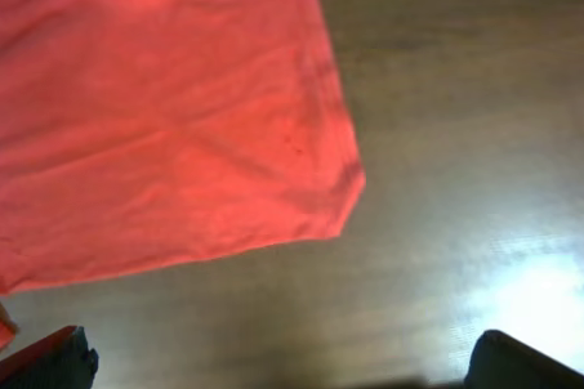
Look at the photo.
Q: What's the lateral misalignment of the red cloth located at (112, 141) relative to the jaws? Answer in a sentence.
A: For the fingers to line up with the red cloth located at (112, 141), the hand should shift 15.5 cm to the left.
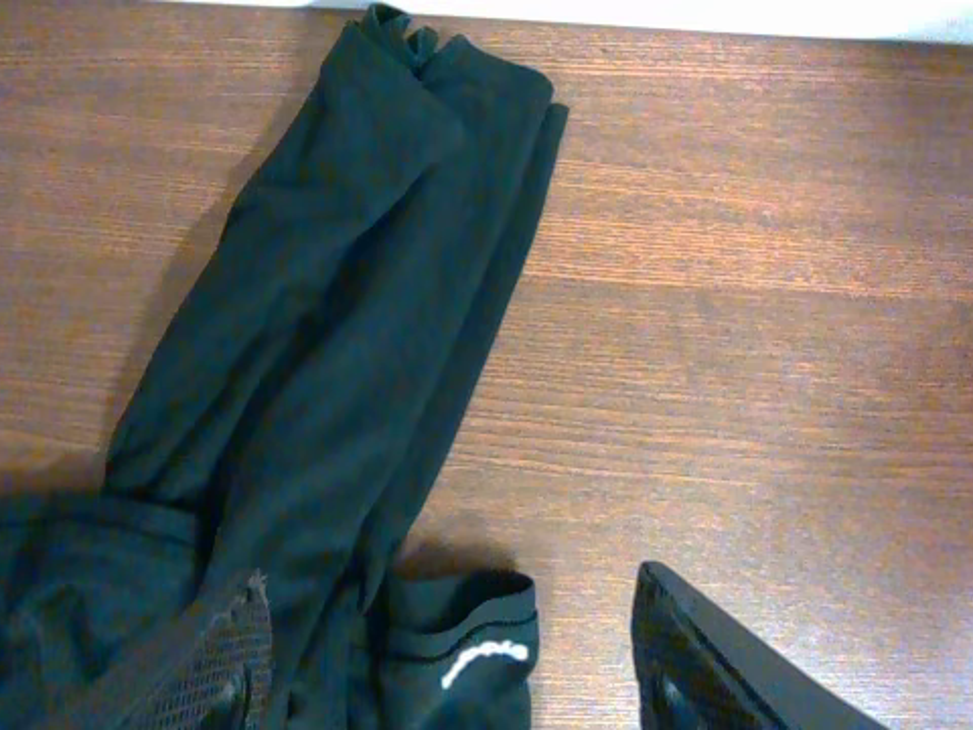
Q: What's the lateral misalignment of the dark garment located at (284, 434) relative to the jaws? Answer in a sentence.
A: For the fingers to line up with the dark garment located at (284, 434), the hand should shift 8.4 cm to the left.
